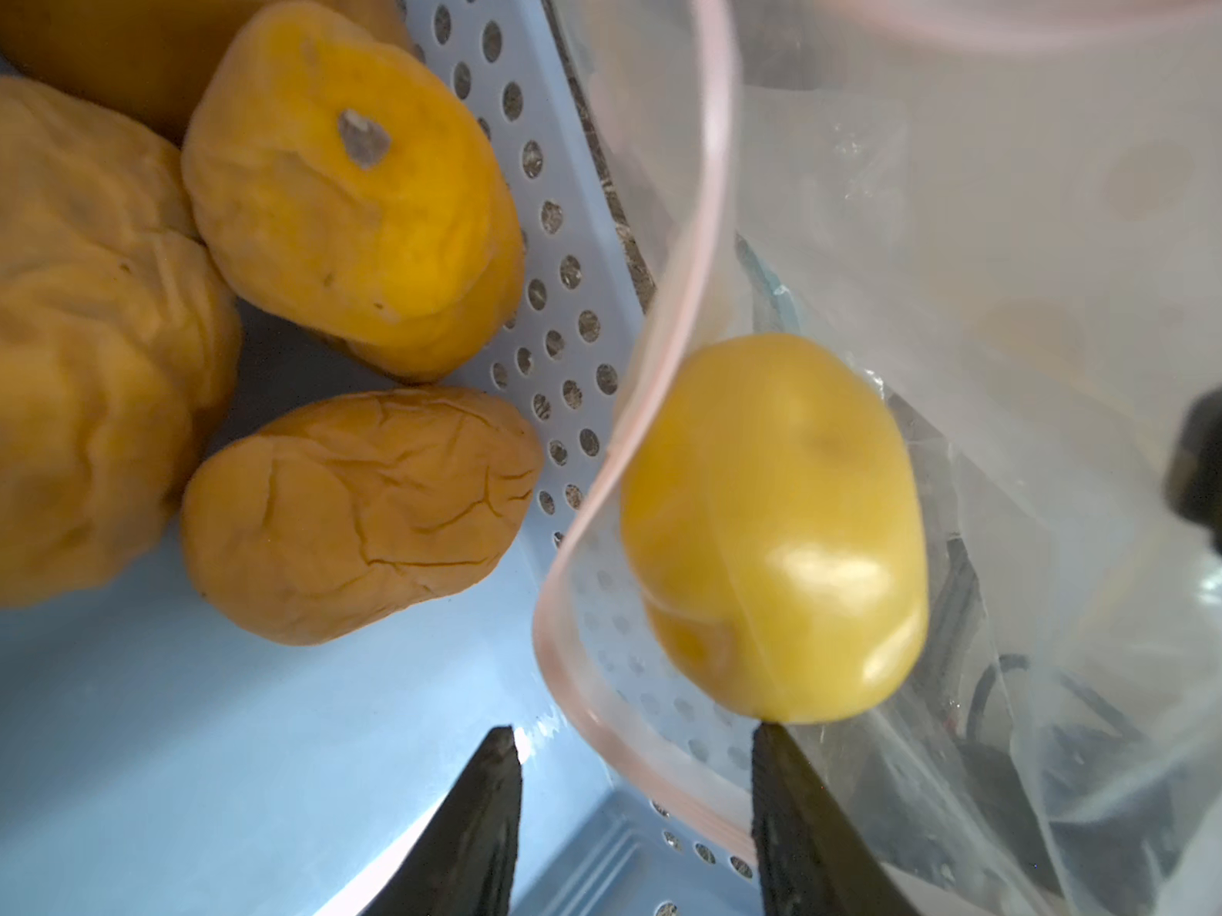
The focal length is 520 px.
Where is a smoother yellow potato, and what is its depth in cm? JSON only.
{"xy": [356, 216], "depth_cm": 9.2}
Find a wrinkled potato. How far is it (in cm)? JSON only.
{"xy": [350, 515], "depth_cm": 11.1}
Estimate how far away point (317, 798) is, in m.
0.142
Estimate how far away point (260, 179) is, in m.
0.089
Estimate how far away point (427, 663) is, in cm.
16.5
